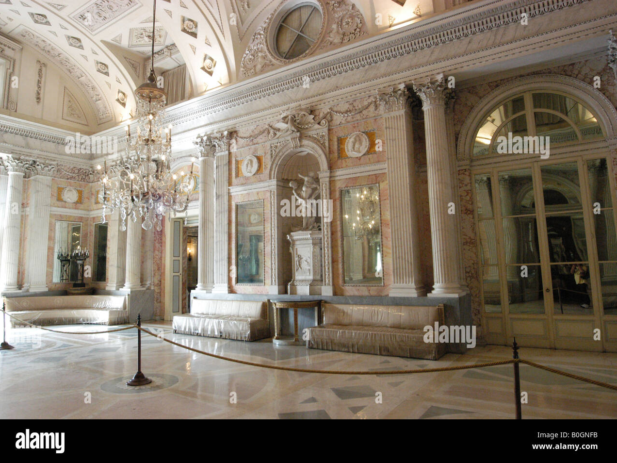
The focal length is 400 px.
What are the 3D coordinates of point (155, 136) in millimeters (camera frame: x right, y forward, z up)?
(-2735, 7072, 1695)

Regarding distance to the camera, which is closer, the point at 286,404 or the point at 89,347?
the point at 286,404

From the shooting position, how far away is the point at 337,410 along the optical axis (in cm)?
386

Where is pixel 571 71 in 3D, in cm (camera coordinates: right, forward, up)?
(420, 636, 256)

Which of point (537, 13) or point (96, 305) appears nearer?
point (537, 13)

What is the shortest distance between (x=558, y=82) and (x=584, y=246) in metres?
2.67

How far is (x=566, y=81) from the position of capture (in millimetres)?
6376

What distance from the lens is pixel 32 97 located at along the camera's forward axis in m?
11.2

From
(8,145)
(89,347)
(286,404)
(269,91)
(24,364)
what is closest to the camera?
(286,404)

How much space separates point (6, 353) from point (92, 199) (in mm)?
6685

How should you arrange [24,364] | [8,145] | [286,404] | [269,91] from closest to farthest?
[286,404] < [24,364] < [269,91] < [8,145]

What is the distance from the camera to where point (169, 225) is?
11535 millimetres

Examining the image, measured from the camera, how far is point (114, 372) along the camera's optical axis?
17.7 ft

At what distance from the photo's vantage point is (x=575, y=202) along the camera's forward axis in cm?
634

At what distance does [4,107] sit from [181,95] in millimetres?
4852

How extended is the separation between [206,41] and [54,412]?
815cm

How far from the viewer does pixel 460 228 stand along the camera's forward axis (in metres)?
6.92

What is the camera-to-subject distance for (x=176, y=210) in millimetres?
7238

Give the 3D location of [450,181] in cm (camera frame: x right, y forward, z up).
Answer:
(243, 681, 86)

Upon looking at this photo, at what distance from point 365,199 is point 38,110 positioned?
10.0 meters

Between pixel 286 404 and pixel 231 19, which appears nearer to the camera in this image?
pixel 286 404

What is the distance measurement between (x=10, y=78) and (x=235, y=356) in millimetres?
10371

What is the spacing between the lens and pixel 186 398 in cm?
431
